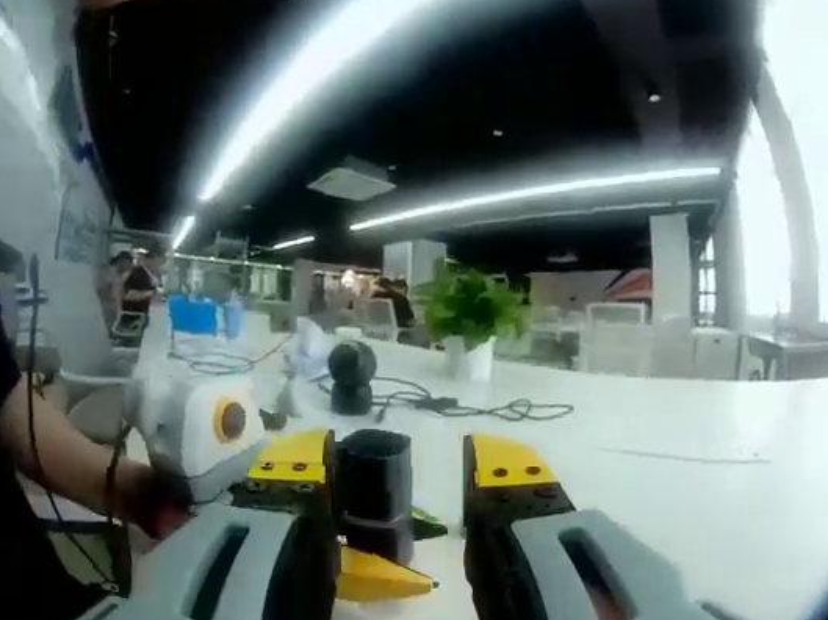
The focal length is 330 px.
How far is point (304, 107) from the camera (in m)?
2.574
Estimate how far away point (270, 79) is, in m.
2.090
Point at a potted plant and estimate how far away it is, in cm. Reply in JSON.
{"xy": [471, 309], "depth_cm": 85.9}
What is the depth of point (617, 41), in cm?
145.1
